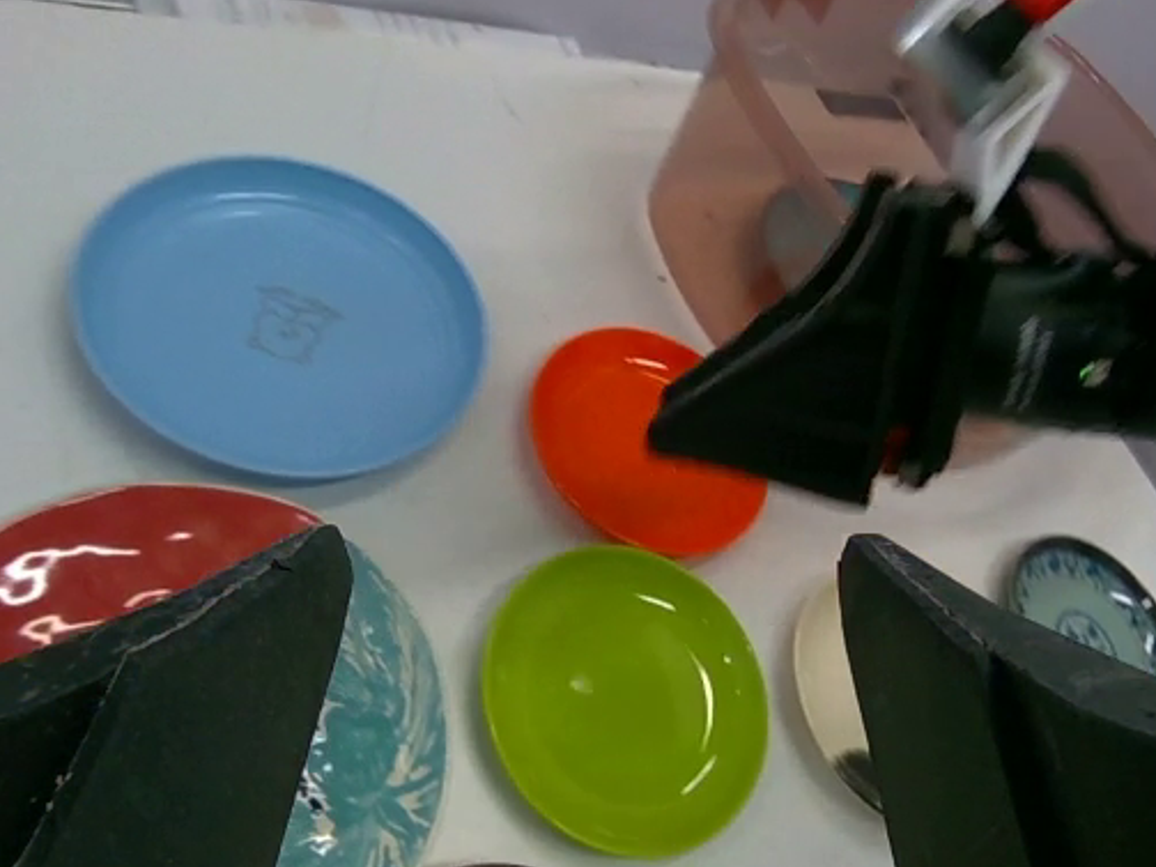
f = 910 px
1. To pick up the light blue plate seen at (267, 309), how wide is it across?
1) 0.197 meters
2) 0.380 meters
1
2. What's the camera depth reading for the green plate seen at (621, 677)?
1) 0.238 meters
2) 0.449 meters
2
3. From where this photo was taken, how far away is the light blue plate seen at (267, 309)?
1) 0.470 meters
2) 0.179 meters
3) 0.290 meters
1
